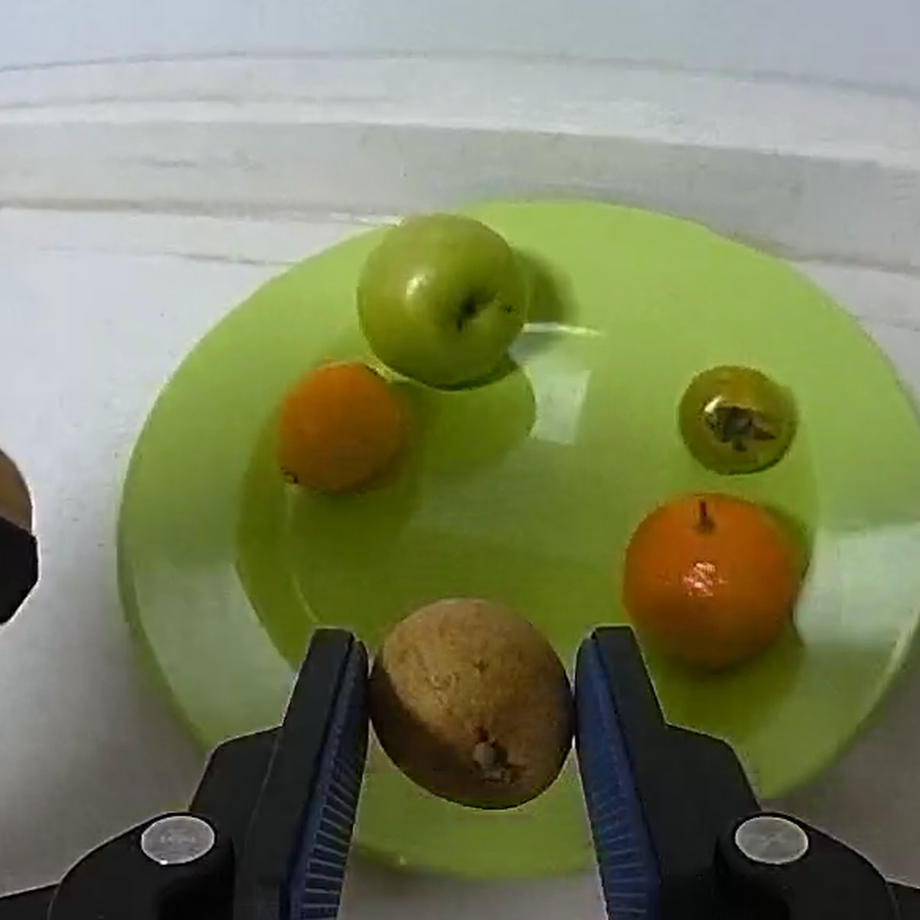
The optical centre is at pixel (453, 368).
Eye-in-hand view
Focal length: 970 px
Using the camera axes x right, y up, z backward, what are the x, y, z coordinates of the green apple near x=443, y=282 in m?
(-0.007, 0.031, -0.269)
